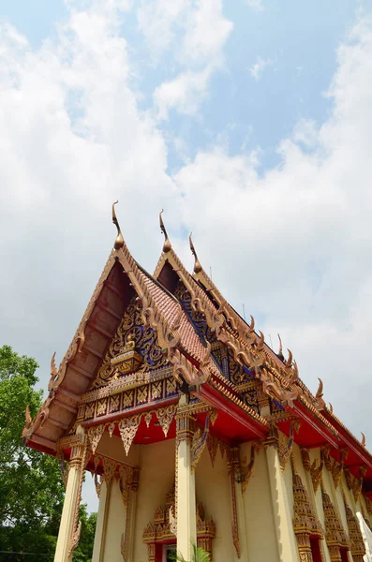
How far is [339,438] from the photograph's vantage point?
8.70 metres

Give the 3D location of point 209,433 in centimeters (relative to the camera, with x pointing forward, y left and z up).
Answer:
(688, -37, -241)

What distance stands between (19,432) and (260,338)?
10.3m

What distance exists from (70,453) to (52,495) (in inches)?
352

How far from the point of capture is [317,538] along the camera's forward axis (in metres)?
7.23

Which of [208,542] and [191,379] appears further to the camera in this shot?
[208,542]

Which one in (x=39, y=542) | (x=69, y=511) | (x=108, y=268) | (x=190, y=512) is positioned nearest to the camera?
(x=190, y=512)

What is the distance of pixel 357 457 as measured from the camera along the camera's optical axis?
398 inches

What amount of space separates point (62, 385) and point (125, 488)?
8.14 ft

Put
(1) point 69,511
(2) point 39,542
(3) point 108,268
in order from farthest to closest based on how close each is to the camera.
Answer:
(2) point 39,542, (3) point 108,268, (1) point 69,511

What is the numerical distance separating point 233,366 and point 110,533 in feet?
13.2

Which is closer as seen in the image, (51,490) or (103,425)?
(103,425)

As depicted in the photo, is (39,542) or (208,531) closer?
(208,531)

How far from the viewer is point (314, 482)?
322 inches

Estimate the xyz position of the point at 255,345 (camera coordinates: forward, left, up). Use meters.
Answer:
(7.80, -1.24, -1.15)

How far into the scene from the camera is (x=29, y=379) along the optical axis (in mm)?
16141

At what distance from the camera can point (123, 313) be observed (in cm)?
844

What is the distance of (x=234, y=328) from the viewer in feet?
27.1

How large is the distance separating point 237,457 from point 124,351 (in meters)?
2.62

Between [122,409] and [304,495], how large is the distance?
3.30m

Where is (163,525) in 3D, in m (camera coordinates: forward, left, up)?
(7.77, 0.40, -4.36)

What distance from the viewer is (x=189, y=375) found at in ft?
19.1

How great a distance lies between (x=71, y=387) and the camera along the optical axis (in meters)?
7.88
